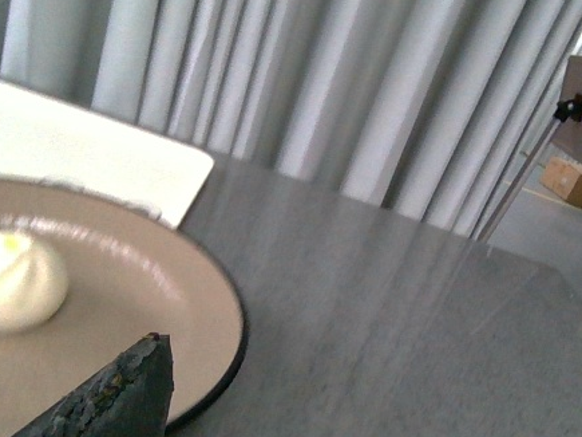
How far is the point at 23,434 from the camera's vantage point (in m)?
0.07

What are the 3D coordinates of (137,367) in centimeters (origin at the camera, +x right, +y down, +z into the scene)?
(-2.5, 2.4, 8.8)

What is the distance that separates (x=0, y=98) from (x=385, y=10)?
45.4 centimetres

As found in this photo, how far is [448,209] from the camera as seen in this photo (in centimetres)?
72.7

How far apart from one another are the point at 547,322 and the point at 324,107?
36.9 cm

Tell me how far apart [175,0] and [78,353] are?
1.575ft

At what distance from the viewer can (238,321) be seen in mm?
295

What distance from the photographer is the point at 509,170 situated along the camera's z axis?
2.297ft

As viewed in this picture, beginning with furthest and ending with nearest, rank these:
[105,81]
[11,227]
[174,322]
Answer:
[105,81]
[11,227]
[174,322]

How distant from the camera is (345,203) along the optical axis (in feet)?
2.25

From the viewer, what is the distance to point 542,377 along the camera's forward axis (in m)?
0.44

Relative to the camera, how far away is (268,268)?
46.5cm

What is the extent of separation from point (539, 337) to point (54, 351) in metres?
0.44

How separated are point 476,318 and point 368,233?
0.534 ft

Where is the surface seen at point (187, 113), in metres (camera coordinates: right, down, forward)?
(-0.128, -0.132, 0.686)

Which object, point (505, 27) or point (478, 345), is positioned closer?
point (478, 345)

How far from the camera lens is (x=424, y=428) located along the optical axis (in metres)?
0.34

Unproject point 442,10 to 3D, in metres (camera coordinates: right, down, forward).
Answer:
(0.180, -0.248, 0.624)

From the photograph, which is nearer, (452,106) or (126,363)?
(126,363)

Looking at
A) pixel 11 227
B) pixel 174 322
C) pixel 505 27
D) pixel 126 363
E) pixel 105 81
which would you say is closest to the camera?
pixel 126 363

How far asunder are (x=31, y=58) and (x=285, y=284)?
446mm

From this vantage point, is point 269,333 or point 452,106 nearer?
point 269,333

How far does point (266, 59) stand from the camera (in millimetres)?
656
